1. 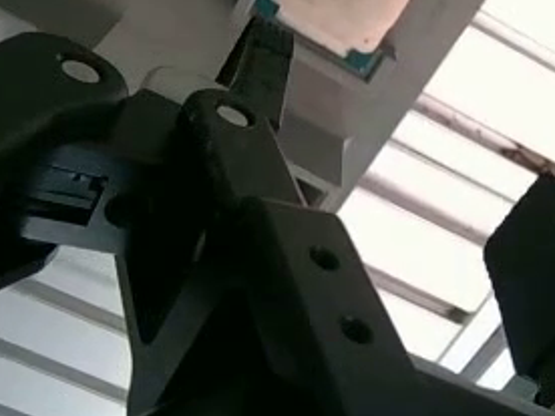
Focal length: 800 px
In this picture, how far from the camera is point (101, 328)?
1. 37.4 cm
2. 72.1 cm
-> 1
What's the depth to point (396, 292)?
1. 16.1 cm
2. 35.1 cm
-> 2
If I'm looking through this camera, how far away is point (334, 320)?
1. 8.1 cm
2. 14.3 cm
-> 1
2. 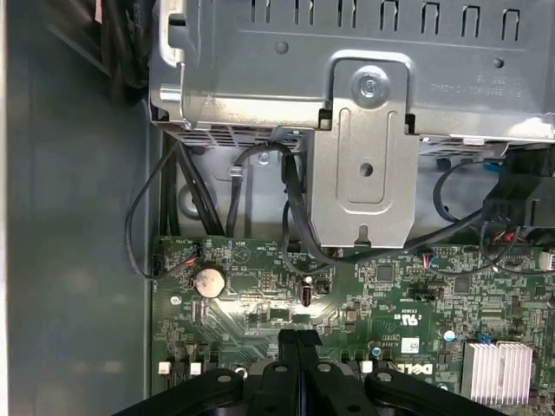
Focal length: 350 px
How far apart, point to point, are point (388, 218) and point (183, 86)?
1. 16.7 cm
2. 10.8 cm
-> 2
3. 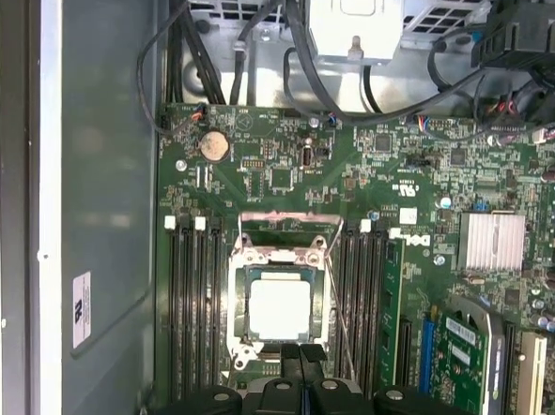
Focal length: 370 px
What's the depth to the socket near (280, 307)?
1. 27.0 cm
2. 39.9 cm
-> 1
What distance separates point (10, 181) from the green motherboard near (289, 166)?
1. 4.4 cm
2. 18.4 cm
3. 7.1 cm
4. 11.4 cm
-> 2
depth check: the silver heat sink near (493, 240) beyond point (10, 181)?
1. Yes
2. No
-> 1
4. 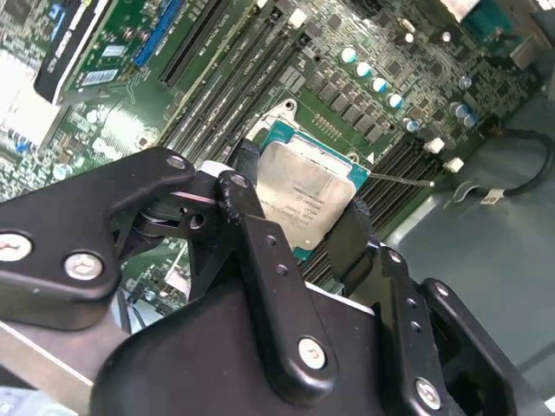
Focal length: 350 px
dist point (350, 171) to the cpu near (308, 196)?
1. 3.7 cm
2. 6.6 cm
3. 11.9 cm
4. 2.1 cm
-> 4
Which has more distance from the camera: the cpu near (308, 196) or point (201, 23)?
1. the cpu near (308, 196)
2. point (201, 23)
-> 2
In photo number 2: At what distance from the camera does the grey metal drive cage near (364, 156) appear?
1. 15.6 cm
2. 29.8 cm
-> 1
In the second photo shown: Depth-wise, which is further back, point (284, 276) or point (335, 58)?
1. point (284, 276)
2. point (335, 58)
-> 1
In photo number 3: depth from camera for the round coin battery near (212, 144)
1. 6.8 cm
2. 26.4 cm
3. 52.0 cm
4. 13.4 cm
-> 2
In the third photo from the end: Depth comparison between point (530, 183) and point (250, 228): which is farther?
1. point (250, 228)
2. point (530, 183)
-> 1
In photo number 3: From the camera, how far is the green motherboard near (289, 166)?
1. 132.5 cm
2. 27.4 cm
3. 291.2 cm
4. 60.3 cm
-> 2
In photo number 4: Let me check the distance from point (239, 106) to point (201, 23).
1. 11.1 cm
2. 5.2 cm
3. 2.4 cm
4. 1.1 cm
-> 2
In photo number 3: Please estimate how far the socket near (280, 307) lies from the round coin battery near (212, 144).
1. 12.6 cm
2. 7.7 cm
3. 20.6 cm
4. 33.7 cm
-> 1
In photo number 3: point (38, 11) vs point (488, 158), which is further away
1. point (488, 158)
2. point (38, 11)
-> 1
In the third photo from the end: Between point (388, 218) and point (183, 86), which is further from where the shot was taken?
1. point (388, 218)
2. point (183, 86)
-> 1
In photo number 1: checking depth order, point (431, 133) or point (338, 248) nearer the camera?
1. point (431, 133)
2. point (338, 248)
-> 2
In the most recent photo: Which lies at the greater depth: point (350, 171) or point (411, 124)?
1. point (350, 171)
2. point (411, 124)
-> 2
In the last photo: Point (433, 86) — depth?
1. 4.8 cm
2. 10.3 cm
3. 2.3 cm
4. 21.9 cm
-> 4
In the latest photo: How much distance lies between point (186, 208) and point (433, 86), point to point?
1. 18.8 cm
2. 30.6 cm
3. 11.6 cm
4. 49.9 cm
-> 1
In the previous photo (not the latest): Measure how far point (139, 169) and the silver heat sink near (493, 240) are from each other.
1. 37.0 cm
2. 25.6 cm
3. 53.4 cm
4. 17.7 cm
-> 2
